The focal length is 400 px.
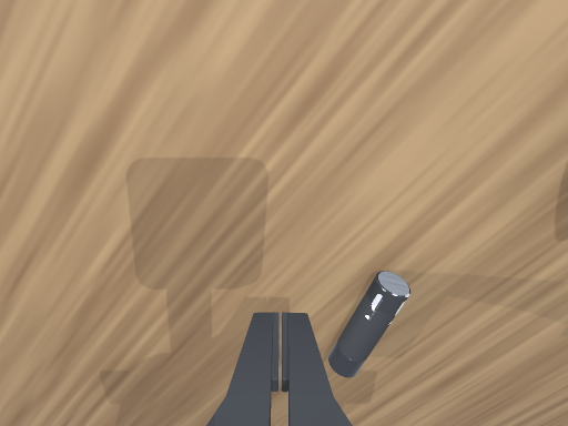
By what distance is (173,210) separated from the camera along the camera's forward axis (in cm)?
14.4

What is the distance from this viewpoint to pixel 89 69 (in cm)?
11.8

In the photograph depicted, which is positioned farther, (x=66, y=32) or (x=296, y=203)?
(x=296, y=203)

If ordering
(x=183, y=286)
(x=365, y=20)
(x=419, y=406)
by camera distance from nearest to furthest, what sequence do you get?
(x=365, y=20)
(x=183, y=286)
(x=419, y=406)

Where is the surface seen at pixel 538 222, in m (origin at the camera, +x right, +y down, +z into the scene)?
(0.095, 0.004, 0.149)

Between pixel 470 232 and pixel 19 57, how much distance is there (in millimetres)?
160

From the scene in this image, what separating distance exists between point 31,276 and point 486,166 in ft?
0.575

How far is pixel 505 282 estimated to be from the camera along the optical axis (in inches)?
6.47

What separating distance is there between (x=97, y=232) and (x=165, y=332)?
0.056 metres

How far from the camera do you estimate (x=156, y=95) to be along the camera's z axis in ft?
0.401

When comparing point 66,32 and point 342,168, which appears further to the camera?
point 342,168

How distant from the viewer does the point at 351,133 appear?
0.130 m

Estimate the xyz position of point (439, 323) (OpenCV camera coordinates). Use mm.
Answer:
(69, 49, 176)

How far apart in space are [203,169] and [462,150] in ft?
0.284

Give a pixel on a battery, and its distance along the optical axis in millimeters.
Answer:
(368, 323), 157 millimeters

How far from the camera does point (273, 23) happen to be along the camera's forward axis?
4.42 inches

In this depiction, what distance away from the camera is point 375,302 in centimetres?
15.3

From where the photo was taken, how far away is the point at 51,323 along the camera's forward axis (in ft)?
0.567
